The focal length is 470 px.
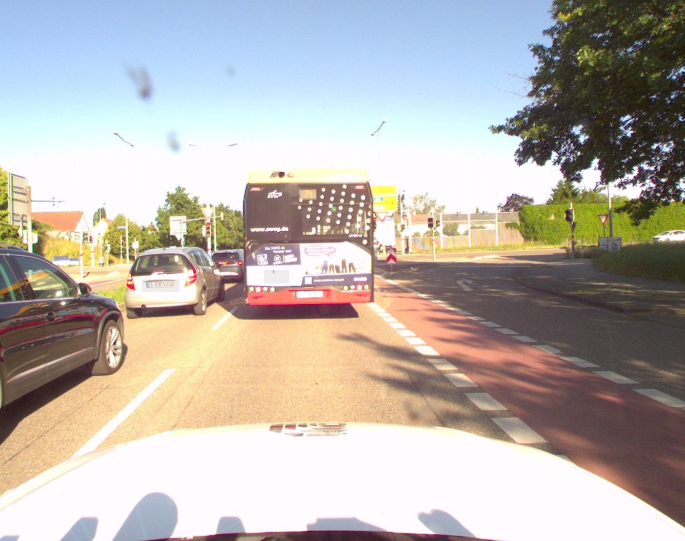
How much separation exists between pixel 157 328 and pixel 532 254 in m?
33.8

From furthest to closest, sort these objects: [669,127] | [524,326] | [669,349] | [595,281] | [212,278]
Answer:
1. [595,281]
2. [669,127]
3. [212,278]
4. [524,326]
5. [669,349]

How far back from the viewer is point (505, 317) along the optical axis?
985 cm

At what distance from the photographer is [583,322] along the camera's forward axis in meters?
9.40

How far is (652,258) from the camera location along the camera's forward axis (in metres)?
17.0

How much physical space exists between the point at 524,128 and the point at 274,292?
32.4ft

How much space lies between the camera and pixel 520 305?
11.8m

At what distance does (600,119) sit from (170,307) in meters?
13.5

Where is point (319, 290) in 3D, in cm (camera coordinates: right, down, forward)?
(-50, 39, 929)

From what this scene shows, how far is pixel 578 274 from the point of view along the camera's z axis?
18563 millimetres

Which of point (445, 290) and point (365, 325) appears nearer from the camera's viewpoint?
point (365, 325)

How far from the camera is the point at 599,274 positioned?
18.0 meters

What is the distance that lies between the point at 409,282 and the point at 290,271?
33.5ft

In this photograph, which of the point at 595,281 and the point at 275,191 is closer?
the point at 275,191

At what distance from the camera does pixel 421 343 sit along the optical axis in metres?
7.37

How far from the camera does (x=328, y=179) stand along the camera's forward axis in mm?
9130

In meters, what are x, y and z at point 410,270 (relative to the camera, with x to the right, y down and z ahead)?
(3.41, -0.05, 25.06)

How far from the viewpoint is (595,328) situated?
8.73 meters

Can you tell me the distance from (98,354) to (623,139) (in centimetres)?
1723

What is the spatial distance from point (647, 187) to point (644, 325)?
9.47m

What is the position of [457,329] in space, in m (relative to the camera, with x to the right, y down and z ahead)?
(1.97, 1.00, 8.54)

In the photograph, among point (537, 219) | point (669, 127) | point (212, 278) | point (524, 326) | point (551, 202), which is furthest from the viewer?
point (551, 202)

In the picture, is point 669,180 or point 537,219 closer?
point 669,180
